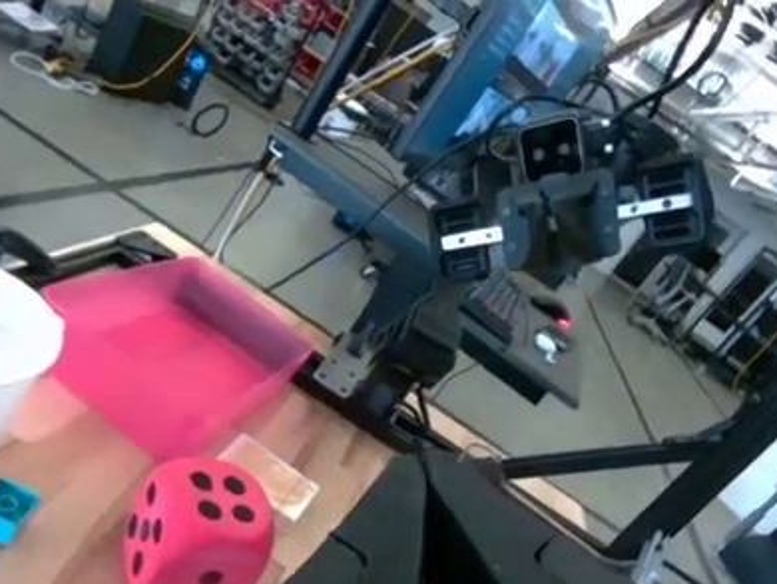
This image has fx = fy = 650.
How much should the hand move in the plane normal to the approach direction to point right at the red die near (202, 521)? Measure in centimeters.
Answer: Left: 11.5 cm, then down: 18.1 cm
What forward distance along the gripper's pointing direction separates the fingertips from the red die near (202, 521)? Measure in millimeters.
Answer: 260 mm
